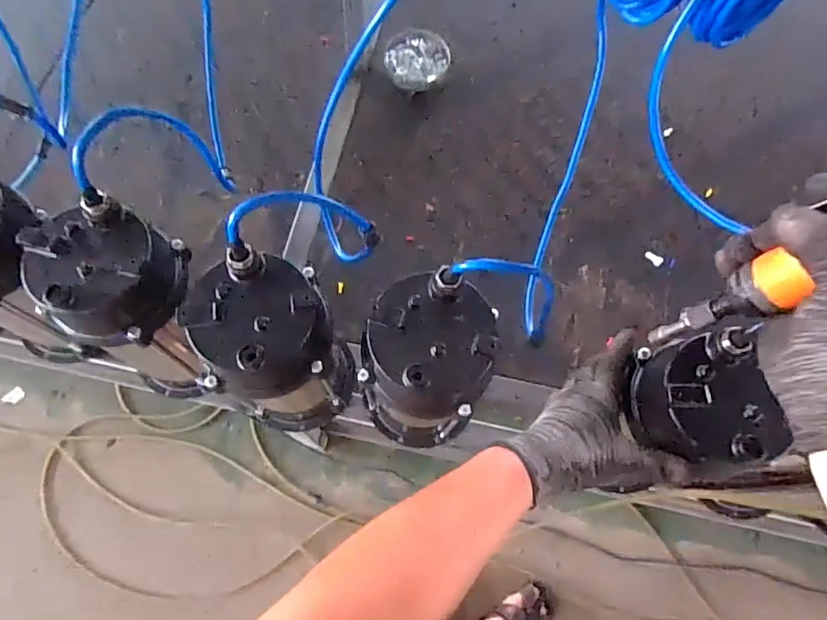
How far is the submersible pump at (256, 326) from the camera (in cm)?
52.9
